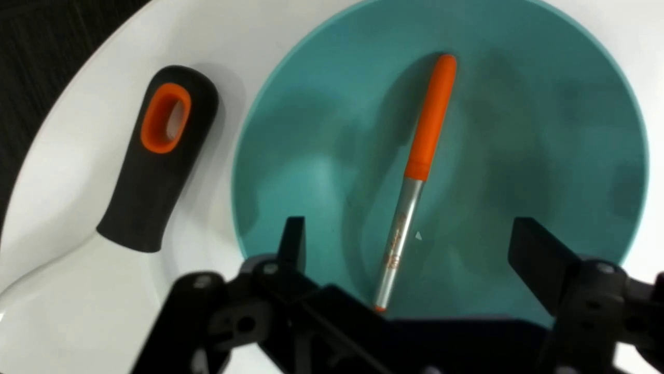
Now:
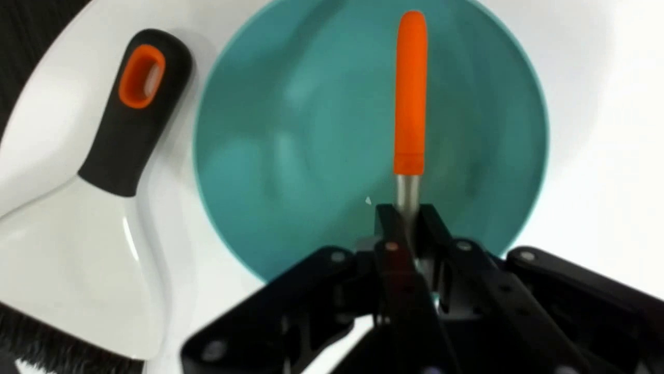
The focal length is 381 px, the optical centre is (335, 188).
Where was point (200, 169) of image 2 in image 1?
[240, 219]
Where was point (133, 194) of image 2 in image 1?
[157, 249]
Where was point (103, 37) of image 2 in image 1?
[121, 79]
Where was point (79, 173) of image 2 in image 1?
[97, 230]
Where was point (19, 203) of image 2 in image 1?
[32, 265]
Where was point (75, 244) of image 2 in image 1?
[94, 309]
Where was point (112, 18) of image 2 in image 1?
[130, 58]
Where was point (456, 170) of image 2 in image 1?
[520, 198]
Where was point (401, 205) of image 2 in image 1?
moved
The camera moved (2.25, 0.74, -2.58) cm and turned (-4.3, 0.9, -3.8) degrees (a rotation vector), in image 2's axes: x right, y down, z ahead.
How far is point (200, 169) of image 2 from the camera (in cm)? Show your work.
Same point in image 1: (240, 219)
Lens distortion: small
With the camera's turn undone = (240, 219) rotated by (4.3, -0.9, 3.8) degrees = (233, 184)
Shift in x = 233 - 200 = 33 px
Pixels from centre = 233 - 335 = -102 px
Depth = (focal length * move right - pixels from centre * move ahead) / shift = (381 * 2.25 - (-102) * (-2.58)) / 33 = (857.25 - 263.16) / 33 = 594.09 / 33 = 18.0 cm
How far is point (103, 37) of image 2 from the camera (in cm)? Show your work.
Same point in image 1: (121, 79)
Lens distortion: small
With the camera's turn undone = (121, 79) rotated by (4.3, -0.9, 3.8) degrees = (116, 31)
Shift in x = 116 - 103 = 13 px
Pixels from centre = 116 - 335 = -219 px
Depth = (focal length * move right - pixels from centre * move ahead) / shift = (381 * 2.25 - (-219) * (-2.58)) / 13 = (857.25 - 565.02) / 13 = 292.23 / 13 = 22.5 cm
